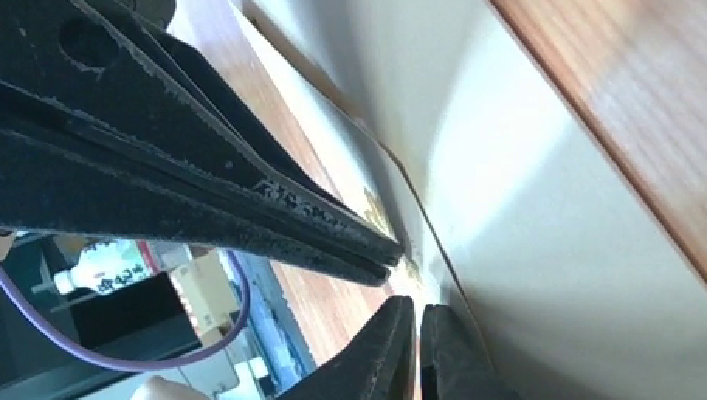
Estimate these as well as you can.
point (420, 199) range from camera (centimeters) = 13.7
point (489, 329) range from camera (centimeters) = 12.7
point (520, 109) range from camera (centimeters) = 8.9
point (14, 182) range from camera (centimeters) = 11.5
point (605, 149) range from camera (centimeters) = 7.5
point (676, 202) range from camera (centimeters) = 6.6
